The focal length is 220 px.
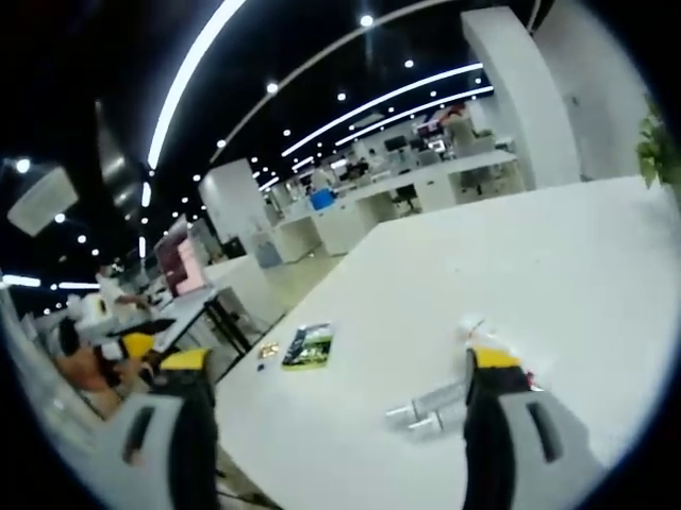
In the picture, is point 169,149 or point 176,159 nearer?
point 169,149

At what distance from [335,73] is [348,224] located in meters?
2.552

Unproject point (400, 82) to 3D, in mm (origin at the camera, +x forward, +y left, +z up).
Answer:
(3541, -1257, 3615)

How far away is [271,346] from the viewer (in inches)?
21.39

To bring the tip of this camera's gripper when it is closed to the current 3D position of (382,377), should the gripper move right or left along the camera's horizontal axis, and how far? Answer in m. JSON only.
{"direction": "right", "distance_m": 0.059}

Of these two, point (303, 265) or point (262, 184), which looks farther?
point (262, 184)

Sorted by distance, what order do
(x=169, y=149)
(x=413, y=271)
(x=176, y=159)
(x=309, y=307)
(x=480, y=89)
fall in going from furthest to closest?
(x=480, y=89)
(x=176, y=159)
(x=169, y=149)
(x=309, y=307)
(x=413, y=271)

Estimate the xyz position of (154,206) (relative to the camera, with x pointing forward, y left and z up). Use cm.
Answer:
(378.9, 437.5, 110.4)

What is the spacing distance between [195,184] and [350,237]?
4.056 m

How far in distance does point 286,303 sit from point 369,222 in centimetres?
147.2

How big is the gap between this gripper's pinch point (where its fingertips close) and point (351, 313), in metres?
0.436

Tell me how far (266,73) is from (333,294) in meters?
3.039

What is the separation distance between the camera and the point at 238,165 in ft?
14.330

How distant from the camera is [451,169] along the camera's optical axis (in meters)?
2.146

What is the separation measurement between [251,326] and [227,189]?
11.010 feet

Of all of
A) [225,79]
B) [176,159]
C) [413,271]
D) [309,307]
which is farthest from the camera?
[176,159]

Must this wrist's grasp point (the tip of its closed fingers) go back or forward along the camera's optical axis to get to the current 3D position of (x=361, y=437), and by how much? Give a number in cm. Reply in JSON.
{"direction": "forward", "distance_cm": 11.0}

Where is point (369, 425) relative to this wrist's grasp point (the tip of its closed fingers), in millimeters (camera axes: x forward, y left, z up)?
(125, -31, -197)

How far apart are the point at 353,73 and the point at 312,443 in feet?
14.062

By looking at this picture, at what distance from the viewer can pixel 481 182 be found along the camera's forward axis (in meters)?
2.571

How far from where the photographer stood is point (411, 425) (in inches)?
8.26

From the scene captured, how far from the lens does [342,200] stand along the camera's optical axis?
3.120 m

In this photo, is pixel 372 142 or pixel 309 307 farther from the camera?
pixel 372 142

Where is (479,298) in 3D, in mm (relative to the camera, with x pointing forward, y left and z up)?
(390, -286, -92)

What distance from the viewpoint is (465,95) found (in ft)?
13.183

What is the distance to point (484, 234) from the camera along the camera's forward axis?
0.599 meters

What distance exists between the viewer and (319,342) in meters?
0.488
